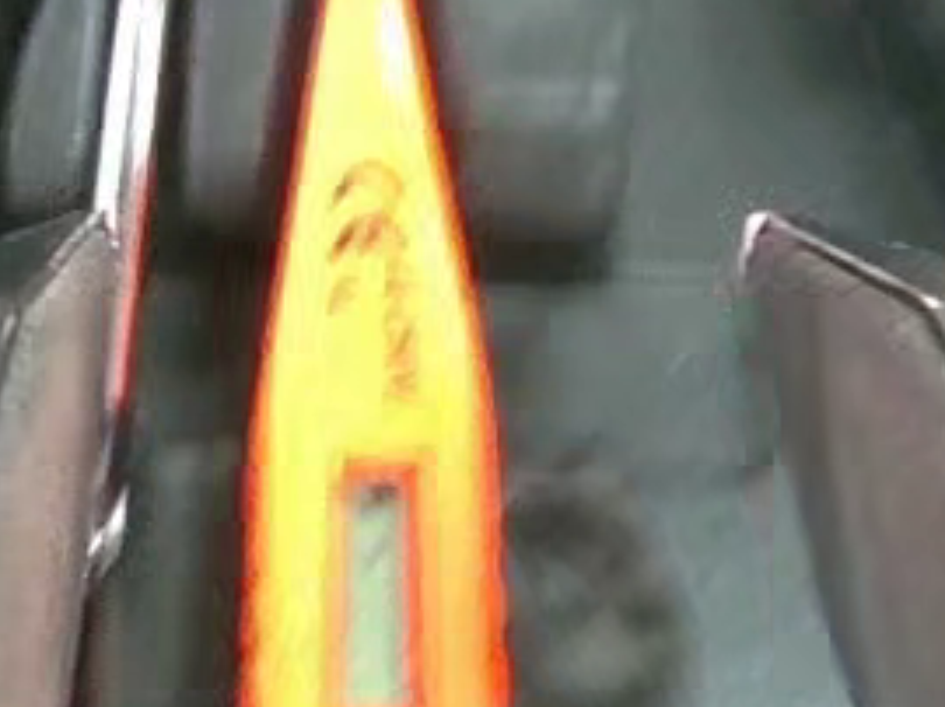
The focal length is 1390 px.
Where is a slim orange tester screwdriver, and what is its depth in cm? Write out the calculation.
Pixel: (379, 397)
Endpoints: (257, 376), (488, 376)
Size in the image = 488 - 257 = 231 px
Real size ≈ 1.8 cm
Distance = focal length * real size / size in the image = 1390 * 1.8 / 231 = 10.8 cm
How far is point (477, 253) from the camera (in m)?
0.126
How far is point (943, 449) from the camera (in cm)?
9.8
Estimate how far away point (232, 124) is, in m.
0.128
